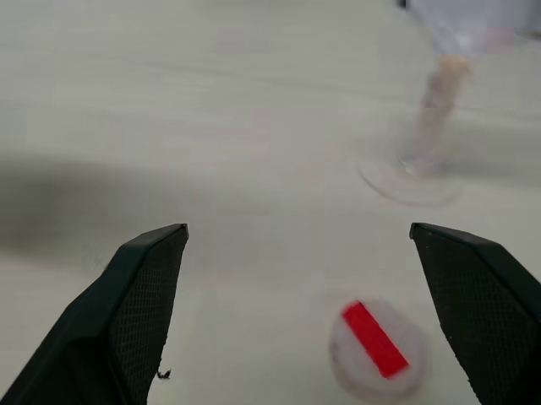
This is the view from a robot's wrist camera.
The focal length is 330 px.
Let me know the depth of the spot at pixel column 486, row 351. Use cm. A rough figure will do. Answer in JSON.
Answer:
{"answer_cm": 7}
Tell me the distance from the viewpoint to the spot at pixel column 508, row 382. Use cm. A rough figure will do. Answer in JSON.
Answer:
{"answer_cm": 6}
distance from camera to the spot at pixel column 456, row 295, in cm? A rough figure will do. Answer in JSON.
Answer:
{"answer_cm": 8}
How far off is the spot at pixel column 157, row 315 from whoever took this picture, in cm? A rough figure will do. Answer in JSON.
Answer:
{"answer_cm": 8}
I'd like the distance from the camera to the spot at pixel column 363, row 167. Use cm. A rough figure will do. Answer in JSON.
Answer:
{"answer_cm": 24}
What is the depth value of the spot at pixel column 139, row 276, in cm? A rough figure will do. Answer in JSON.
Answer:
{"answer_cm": 7}
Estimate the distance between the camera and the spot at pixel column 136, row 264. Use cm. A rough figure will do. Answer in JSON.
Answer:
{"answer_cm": 7}
